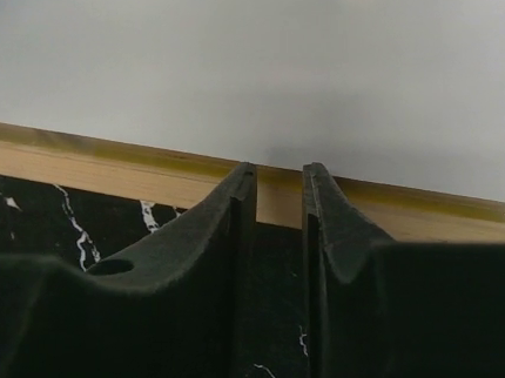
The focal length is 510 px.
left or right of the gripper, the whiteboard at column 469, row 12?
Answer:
right
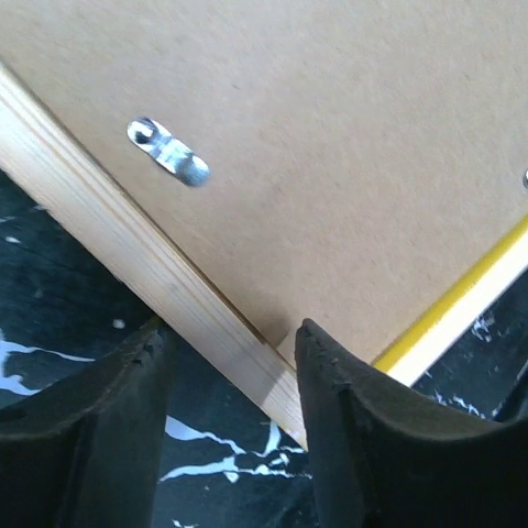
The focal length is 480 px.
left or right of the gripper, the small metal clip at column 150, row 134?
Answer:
left
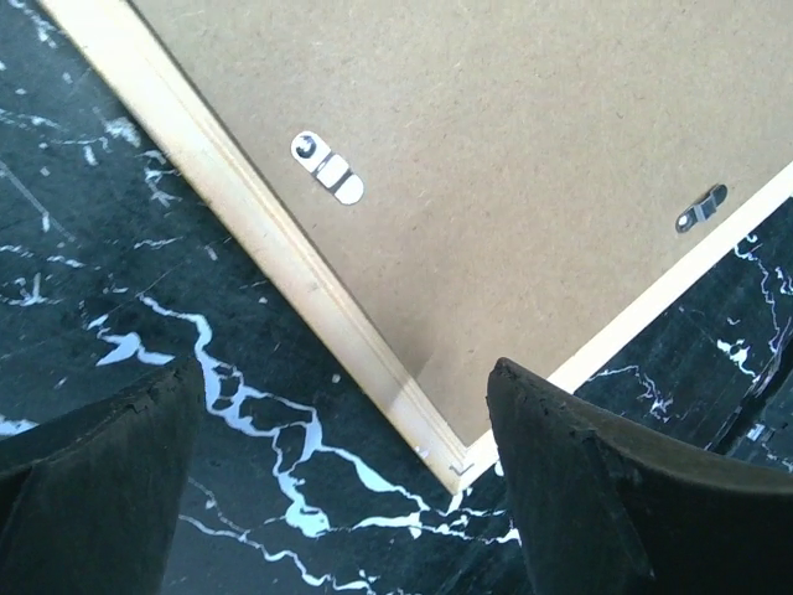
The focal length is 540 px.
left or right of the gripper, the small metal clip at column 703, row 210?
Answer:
right
